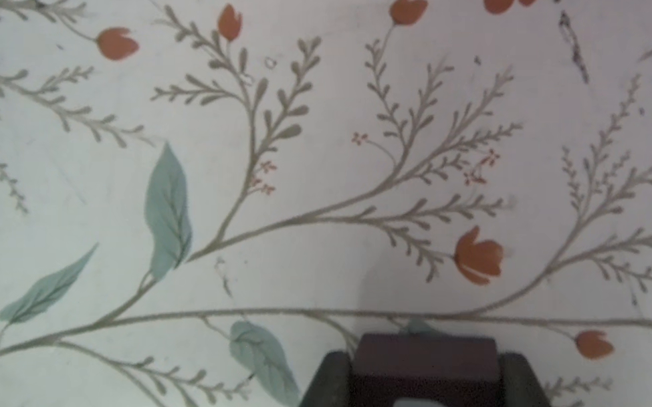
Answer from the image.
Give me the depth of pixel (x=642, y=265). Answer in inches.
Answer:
Estimated at 3.6 in.
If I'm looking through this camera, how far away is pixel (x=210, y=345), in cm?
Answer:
That's 12.1 cm.
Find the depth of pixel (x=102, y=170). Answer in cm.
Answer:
Close to 12.2 cm.
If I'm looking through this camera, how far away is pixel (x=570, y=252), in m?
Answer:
It's 0.095 m away.
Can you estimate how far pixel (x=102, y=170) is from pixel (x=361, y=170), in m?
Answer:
About 0.063 m, straight-line.
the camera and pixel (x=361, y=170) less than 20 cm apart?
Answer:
Yep.
